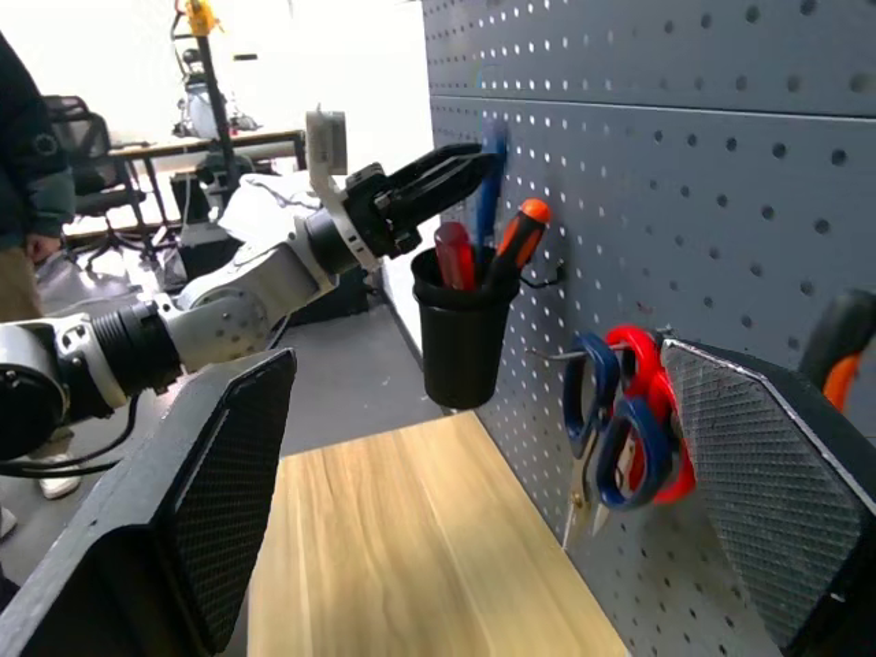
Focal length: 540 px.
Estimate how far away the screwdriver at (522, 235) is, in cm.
37.2
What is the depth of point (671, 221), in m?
0.266
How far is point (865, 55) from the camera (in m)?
0.167
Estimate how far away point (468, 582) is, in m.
0.486
